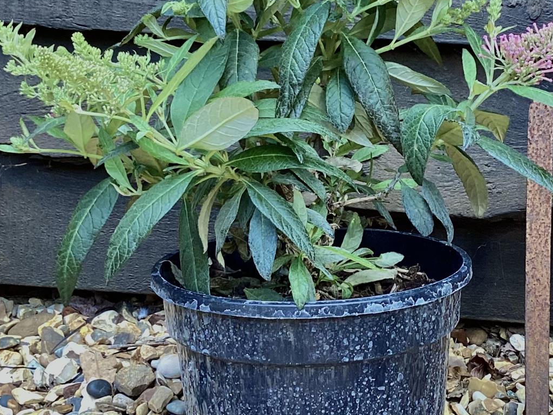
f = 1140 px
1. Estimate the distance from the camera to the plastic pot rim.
About 682 mm.
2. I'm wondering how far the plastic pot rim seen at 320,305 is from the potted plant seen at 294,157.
Roughly 90 mm in a straight line.
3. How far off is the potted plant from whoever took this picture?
It's roughly 691 mm from the lens.
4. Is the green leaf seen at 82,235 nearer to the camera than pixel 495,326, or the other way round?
the green leaf seen at 82,235
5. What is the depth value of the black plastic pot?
Its depth is about 699 mm.
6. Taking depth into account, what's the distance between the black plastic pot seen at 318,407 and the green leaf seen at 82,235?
Somewhere around 179 mm.
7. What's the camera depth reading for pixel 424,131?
I'd estimate 690 mm.
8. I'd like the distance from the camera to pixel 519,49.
I'd say 728 mm.
